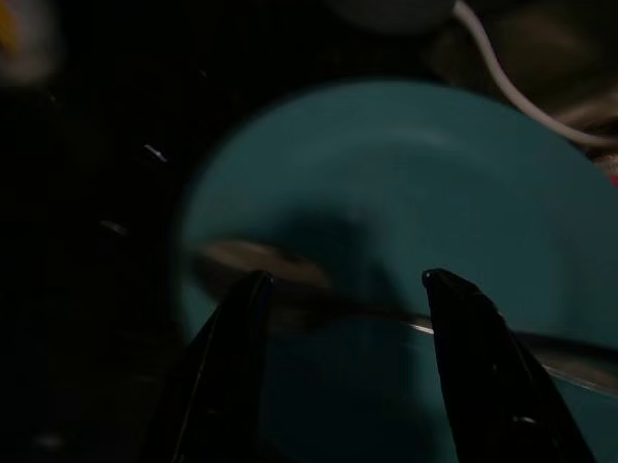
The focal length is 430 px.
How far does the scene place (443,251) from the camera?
202 millimetres

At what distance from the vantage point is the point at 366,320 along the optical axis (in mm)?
174

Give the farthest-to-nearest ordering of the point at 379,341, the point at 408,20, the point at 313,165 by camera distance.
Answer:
1. the point at 408,20
2. the point at 313,165
3. the point at 379,341

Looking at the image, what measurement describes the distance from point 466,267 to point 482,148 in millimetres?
80

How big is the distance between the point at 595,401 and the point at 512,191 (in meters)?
0.113

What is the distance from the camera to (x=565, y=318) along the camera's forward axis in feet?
0.593

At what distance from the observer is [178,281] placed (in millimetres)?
185

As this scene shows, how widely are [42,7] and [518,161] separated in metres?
0.315

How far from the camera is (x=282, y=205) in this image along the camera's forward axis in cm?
21.0

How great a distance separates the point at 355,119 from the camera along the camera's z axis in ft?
0.788

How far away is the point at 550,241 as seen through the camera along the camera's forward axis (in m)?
0.208

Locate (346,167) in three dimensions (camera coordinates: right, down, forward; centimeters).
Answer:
(2.0, -3.4, 23.0)

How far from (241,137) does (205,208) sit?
47mm

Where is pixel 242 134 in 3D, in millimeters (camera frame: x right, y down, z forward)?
(-34, -50, 220)

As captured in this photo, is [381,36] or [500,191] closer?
[500,191]

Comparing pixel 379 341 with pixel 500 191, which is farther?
pixel 500 191

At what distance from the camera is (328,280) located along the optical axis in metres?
0.185

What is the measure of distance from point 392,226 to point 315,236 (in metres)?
0.039

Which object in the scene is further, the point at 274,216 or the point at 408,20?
the point at 408,20

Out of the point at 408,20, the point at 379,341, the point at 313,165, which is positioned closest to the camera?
the point at 379,341

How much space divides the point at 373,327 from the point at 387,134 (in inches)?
4.67

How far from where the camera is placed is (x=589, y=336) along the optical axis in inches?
6.86

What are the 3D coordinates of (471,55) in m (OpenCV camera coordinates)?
(0.152, -0.165, 0.397)
